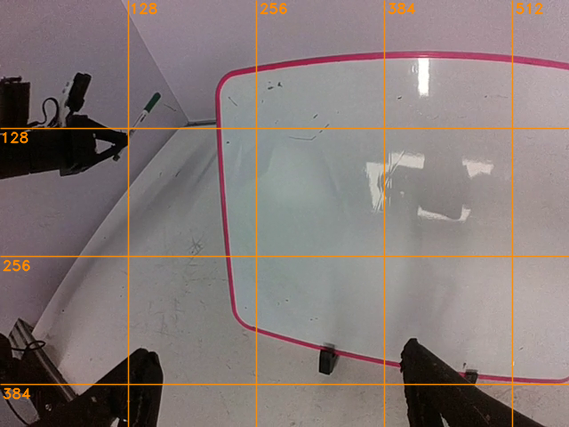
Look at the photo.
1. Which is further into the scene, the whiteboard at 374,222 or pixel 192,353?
Pixel 192,353
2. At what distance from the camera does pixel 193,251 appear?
51.9 centimetres
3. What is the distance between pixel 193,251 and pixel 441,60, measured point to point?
46.4 centimetres
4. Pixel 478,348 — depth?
23.5 centimetres
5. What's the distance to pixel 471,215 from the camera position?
21.6 centimetres
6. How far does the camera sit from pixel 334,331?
30.6 centimetres
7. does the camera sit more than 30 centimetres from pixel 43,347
Yes
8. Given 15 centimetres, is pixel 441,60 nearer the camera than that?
No
